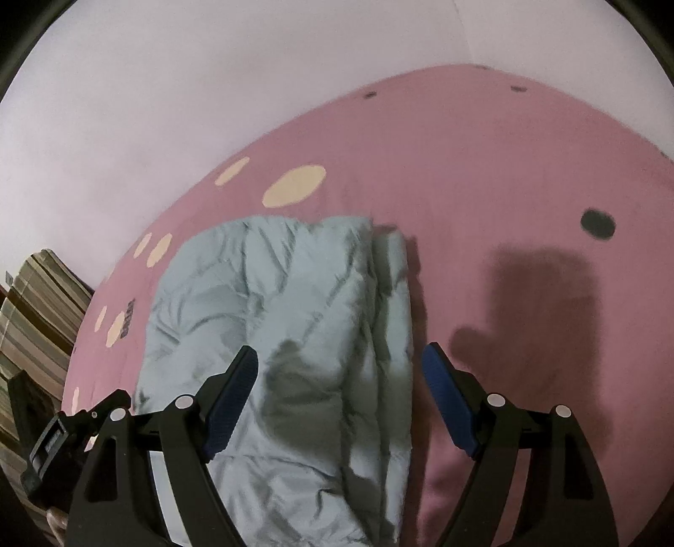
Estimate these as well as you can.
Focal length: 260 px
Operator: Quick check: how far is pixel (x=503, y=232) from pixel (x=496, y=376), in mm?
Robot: 124mm
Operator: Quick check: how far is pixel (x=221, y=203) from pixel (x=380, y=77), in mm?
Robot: 587mm
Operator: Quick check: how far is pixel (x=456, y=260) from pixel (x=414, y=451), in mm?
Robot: 146mm
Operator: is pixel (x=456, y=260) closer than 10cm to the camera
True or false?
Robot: false
